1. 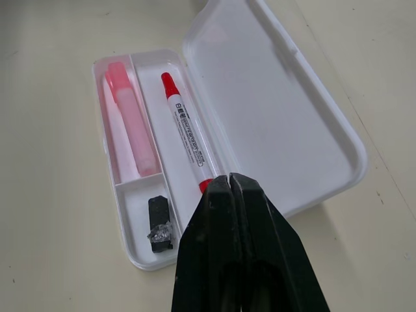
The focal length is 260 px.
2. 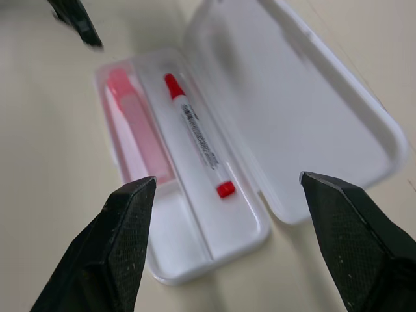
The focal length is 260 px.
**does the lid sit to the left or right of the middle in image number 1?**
right

